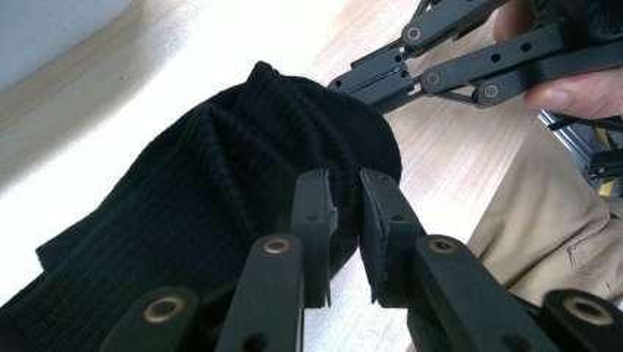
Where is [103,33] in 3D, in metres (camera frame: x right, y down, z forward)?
(-0.088, -0.061, 0.134)

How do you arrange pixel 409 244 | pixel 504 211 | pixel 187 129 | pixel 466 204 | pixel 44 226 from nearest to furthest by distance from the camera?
pixel 409 244, pixel 187 129, pixel 44 226, pixel 466 204, pixel 504 211

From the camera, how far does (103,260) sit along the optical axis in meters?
0.09

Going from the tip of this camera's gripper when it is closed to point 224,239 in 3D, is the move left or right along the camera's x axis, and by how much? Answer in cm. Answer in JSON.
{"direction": "left", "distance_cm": 3.5}

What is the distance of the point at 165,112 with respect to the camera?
0.452 feet

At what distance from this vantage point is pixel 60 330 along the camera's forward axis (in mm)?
79

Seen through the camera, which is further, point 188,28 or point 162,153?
point 188,28

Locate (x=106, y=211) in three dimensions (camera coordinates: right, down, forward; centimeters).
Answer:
(-6.0, 1.0, 9.2)

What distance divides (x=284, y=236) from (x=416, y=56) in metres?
0.10

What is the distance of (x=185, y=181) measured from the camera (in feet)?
0.31

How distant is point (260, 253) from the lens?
0.07 meters

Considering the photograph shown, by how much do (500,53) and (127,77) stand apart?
14.5 centimetres

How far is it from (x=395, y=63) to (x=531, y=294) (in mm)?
251

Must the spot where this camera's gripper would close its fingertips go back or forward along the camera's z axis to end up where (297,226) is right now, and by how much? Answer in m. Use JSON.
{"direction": "back", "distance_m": 0.039}

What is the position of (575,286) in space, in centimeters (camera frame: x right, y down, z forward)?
(21.6, 9.1, 26.0)

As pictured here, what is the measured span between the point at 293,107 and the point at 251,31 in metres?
0.08

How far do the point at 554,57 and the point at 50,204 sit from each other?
184mm

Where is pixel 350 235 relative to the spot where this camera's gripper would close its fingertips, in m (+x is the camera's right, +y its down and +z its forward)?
(0.002, 0.010, -0.020)

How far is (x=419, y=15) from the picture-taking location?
122 mm

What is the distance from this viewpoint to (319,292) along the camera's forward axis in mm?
74

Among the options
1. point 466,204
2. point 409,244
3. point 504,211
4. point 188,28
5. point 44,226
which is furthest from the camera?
point 504,211

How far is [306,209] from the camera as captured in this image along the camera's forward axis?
0.261 feet

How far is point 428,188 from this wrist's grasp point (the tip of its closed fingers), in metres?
0.08

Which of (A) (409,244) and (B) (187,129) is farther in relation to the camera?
(B) (187,129)

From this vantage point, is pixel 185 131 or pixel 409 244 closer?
pixel 409 244

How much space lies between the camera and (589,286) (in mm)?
258
